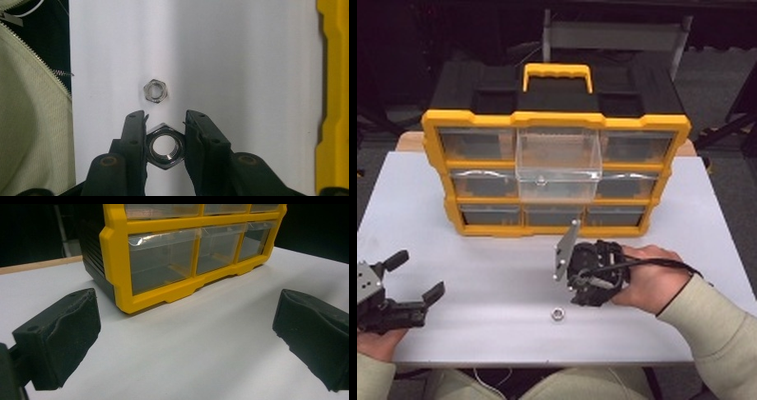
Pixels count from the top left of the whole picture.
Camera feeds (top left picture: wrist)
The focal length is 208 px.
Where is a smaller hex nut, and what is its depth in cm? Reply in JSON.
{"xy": [155, 90], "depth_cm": 20.6}
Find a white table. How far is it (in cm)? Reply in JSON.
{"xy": [240, 61], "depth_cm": 20.9}
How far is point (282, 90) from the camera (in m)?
0.211
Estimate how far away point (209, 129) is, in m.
0.085
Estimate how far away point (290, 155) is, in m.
0.214
